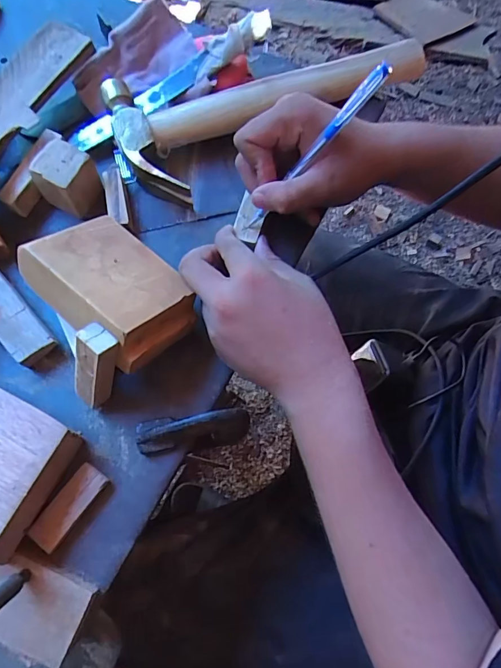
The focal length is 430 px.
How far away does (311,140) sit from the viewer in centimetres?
30.4

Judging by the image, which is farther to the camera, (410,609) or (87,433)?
(87,433)

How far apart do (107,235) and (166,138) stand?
0.353 feet

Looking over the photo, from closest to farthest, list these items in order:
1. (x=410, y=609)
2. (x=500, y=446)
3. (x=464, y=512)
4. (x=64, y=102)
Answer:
(x=410, y=609)
(x=500, y=446)
(x=464, y=512)
(x=64, y=102)

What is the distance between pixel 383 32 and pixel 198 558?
5.582 feet

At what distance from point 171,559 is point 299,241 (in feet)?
1.157

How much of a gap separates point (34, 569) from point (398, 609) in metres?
0.231

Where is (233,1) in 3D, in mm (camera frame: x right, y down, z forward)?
(-61, -1173, 1554)

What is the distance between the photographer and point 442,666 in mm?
246

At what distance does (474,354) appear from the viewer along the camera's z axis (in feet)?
1.371

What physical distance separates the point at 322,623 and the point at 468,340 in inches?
12.27

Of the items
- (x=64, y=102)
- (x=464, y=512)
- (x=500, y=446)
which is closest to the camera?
(x=500, y=446)

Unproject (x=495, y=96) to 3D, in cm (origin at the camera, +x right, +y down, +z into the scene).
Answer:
(80.6, -77.7, 144.1)

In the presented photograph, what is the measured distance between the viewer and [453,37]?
1510 millimetres

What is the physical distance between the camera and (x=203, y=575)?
0.423m

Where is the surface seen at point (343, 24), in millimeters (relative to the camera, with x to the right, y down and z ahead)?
(313, -1043, 1485)

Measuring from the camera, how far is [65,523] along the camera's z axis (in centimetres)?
27.7

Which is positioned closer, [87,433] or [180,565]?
[87,433]

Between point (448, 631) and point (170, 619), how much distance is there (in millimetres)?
276

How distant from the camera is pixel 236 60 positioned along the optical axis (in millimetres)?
370

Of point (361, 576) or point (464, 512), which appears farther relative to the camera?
point (464, 512)

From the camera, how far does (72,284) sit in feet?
0.894

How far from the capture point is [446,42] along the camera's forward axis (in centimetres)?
148.6
